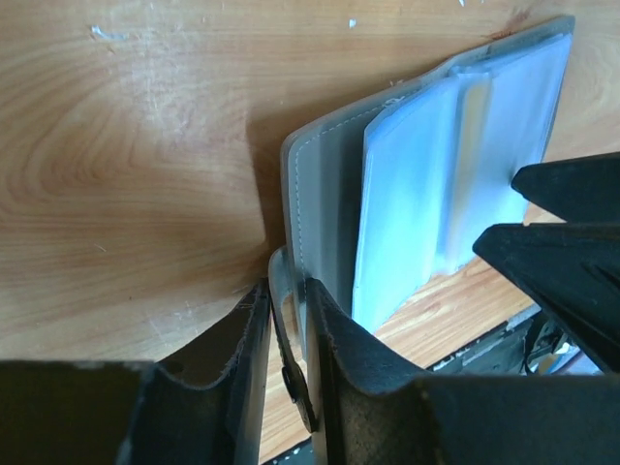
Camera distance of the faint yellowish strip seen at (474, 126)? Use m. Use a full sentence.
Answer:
From where the picture was taken, the faint yellowish strip seen at (474, 126) is about 0.161 m away.
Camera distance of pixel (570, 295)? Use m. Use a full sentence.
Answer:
From where the picture was taken, pixel (570, 295) is about 0.148 m away.
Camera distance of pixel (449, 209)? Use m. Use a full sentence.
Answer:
From where the picture was taken, pixel (449, 209) is about 0.177 m away.
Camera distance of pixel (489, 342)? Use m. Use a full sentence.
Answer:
From where the picture was taken, pixel (489, 342) is about 0.324 m away.
